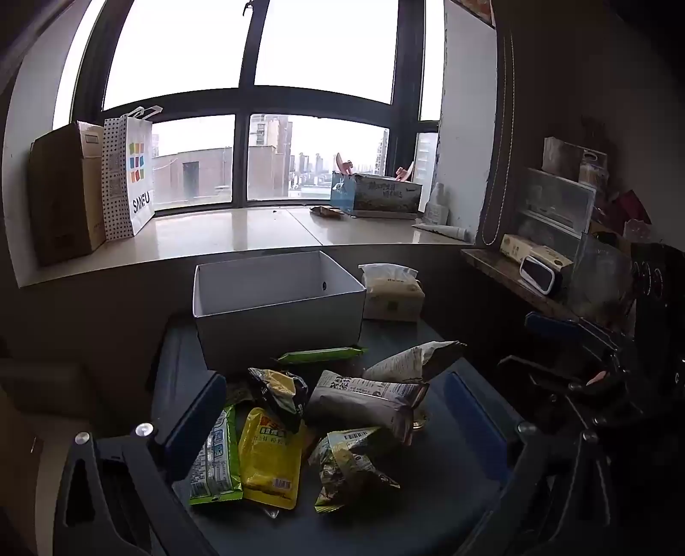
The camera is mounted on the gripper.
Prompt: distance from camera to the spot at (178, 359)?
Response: roughly 0.413 m

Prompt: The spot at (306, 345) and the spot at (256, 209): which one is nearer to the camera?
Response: the spot at (306, 345)

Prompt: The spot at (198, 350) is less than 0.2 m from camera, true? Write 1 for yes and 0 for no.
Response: 0

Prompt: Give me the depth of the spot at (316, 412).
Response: roughly 0.327 m

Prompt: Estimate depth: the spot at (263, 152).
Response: roughly 0.948 m

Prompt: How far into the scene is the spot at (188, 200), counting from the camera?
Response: roughly 0.928 m

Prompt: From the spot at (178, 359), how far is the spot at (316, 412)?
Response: roughly 0.281 m

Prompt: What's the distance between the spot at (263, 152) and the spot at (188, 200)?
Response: roughly 0.373 m

